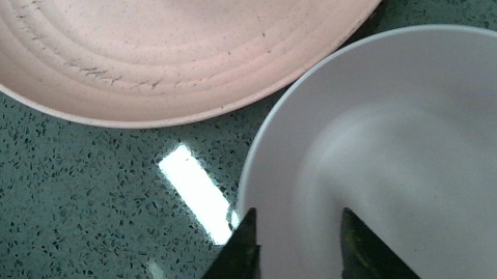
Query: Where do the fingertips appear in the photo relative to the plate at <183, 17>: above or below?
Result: Below
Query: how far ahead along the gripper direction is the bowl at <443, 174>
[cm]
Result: About 5.4 centimetres
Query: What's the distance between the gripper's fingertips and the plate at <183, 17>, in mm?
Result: About 116 millimetres
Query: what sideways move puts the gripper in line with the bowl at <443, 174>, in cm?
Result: Right by 6.5 centimetres
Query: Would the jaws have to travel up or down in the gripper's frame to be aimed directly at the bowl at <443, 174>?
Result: Down
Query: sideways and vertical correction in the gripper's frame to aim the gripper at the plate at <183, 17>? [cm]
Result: Left by 4.1 centimetres; up by 2.0 centimetres
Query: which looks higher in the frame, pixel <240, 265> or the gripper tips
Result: The gripper tips
